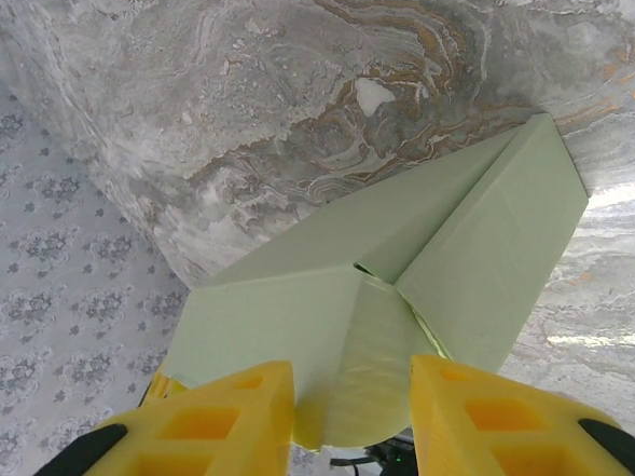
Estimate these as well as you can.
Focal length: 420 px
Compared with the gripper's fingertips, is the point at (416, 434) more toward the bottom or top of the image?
bottom

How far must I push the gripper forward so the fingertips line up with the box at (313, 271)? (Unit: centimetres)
about 2.7 centimetres

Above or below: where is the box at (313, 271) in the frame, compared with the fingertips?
above

